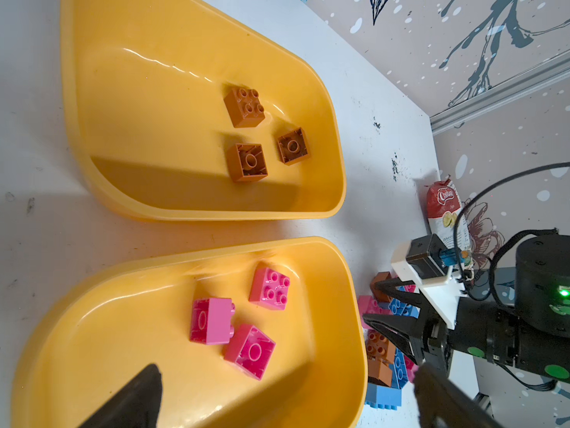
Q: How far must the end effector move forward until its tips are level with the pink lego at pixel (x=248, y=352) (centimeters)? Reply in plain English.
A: Projected onto the approach axis, the distance from the fingertips to the pink lego at pixel (x=248, y=352) comes to 8.9cm.
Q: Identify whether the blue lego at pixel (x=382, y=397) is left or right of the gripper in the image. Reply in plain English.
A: To reach the blue lego at pixel (x=382, y=397), the hand has to go right.
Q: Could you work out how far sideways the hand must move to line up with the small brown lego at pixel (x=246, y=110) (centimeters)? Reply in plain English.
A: The horizontal offset in the image from the tool tip to the small brown lego at pixel (x=246, y=110) is 4.1cm to the left.
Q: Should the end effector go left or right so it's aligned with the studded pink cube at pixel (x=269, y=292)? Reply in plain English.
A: The studded pink cube at pixel (x=269, y=292) is positioned to the gripper's left.
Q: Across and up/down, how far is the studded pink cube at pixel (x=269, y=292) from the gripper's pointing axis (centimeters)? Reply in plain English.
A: To center the studded pink cube at pixel (x=269, y=292) on the tool axis, the gripper moves 1.6cm to the left and 7.7cm down.
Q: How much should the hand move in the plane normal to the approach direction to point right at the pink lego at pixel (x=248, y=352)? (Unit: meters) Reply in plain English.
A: The alignment correction needed for the pink lego at pixel (x=248, y=352) in the gripper's own frame is 0.032m to the left and 0.099m down.
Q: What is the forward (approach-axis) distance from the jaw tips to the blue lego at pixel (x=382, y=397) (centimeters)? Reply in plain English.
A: The blue lego at pixel (x=382, y=397) lies ahead of the gripper tips, along the gripper axis, by 13.7cm.
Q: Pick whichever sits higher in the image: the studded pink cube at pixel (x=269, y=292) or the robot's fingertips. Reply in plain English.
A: The studded pink cube at pixel (x=269, y=292) is higher in the image.
